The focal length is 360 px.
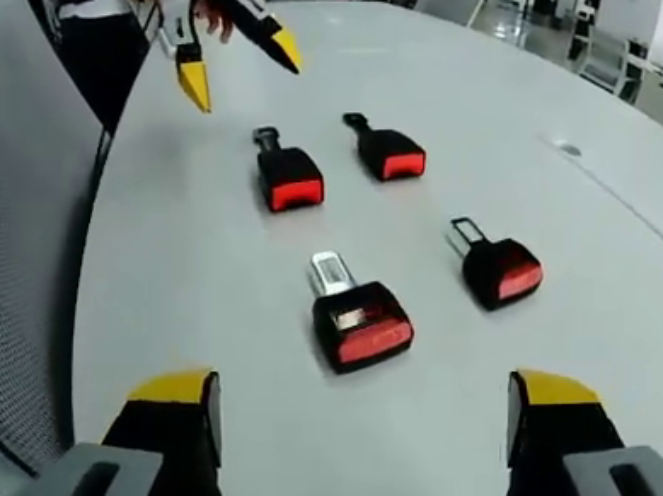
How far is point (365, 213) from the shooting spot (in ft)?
1.027

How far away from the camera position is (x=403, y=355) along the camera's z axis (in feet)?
0.700

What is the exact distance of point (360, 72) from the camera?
2.017 feet

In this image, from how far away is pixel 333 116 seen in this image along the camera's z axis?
46.1 centimetres

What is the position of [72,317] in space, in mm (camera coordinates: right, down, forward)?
(-217, 62, 243)

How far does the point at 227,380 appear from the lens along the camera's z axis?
0.195 m

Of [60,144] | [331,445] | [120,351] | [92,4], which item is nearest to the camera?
[331,445]

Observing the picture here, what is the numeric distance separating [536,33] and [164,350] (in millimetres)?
5285

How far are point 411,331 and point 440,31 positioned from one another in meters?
1.135

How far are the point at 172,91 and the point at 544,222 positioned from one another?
580mm

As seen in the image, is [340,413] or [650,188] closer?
[340,413]

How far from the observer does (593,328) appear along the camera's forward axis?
225mm

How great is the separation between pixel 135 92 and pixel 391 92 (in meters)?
0.448

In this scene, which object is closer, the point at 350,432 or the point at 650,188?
the point at 350,432

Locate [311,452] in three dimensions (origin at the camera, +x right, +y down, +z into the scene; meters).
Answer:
(-0.012, 0.107, 0.168)

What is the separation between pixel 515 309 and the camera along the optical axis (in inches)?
9.46

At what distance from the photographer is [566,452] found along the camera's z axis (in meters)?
0.064

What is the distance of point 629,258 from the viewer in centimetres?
28.6

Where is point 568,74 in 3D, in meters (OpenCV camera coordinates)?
(0.705, -0.510, 0.819)

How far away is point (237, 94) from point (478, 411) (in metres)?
0.526

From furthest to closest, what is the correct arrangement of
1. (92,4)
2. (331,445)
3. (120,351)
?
(92,4)
(120,351)
(331,445)

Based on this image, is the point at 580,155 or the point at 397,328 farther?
the point at 580,155

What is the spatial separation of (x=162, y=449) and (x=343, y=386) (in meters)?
0.141
